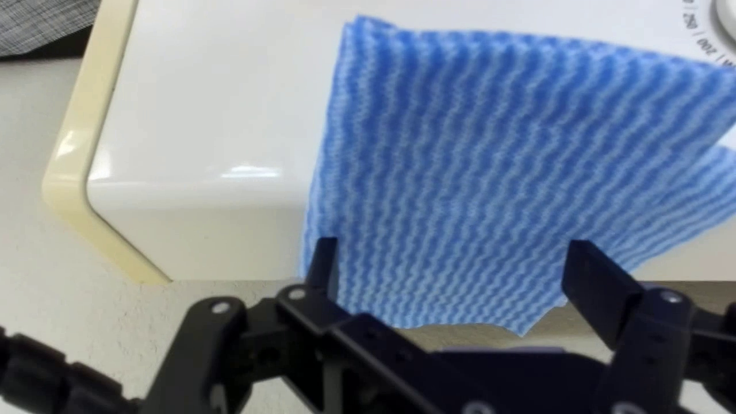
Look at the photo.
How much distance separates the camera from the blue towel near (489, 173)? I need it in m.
0.143m.
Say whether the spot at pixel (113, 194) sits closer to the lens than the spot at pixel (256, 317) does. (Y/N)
N.
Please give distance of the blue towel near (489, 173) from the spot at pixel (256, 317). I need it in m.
0.087m.
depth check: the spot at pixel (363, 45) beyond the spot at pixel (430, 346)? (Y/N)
N.
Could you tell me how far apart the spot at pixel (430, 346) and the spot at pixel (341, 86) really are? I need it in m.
0.249m.
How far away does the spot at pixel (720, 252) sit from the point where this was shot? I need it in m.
0.174m.
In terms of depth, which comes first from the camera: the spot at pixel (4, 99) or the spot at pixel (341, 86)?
The spot at pixel (341, 86).
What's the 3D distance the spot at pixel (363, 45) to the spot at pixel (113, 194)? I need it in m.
0.124m.
